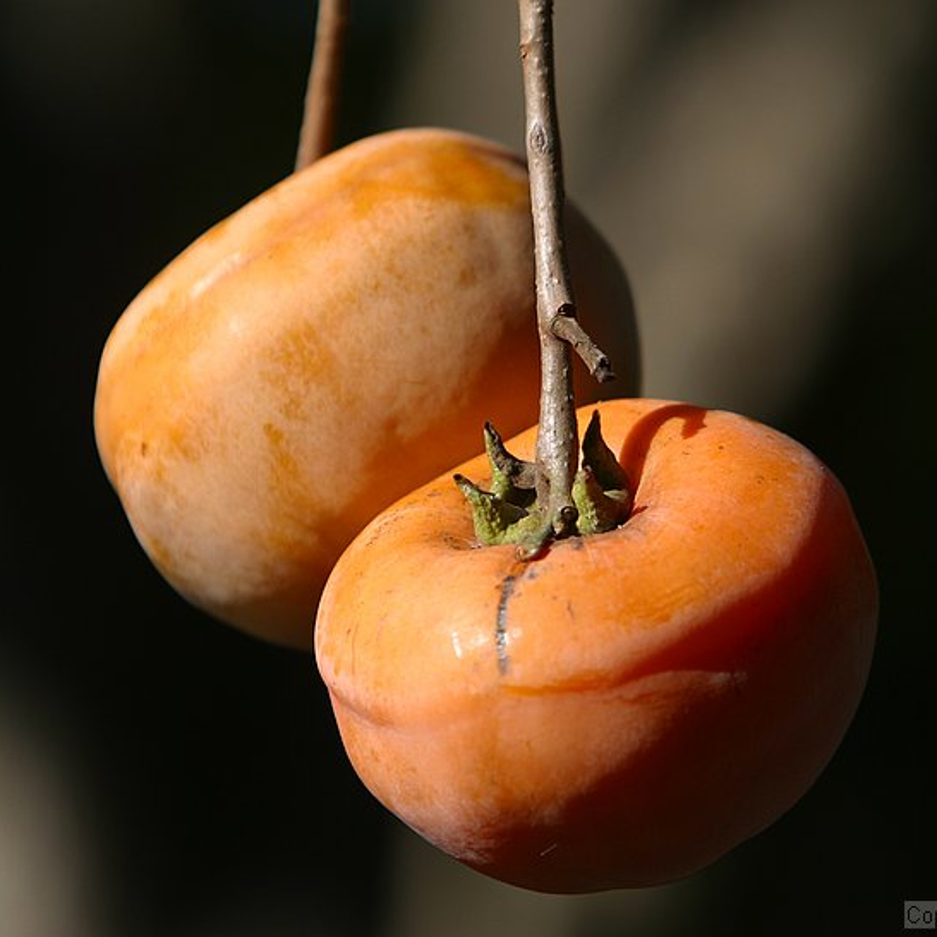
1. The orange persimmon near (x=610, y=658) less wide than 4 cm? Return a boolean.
false
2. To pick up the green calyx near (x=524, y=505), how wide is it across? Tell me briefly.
The green calyx near (x=524, y=505) has a width of 2.1 cm.
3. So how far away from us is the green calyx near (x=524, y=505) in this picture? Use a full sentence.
The green calyx near (x=524, y=505) has a depth from the camera of 30.1 cm.
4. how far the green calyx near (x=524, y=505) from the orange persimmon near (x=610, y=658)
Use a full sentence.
The vector from the green calyx near (x=524, y=505) to the orange persimmon near (x=610, y=658) has a length of 3.5 cm.
